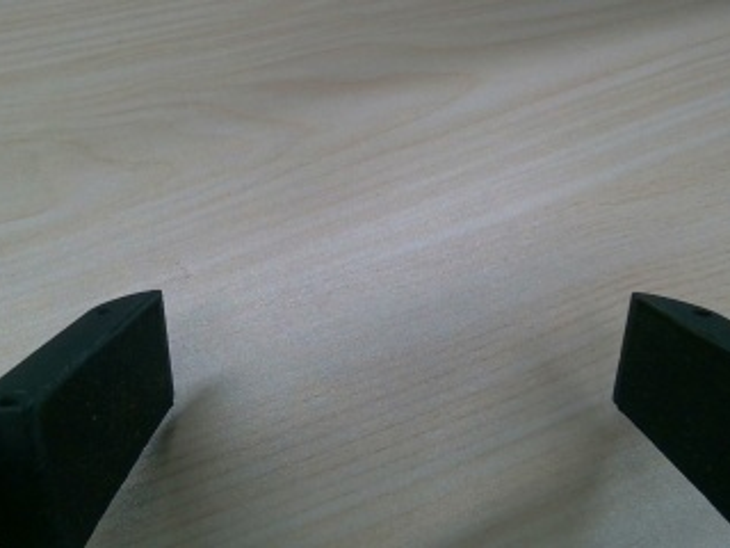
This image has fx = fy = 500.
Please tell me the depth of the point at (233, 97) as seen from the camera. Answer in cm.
16.9
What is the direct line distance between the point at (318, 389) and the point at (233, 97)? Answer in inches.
4.2
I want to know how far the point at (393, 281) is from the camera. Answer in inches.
5.3
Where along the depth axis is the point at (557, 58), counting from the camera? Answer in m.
0.189
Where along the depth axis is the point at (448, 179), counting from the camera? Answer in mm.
154
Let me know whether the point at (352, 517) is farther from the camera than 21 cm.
no
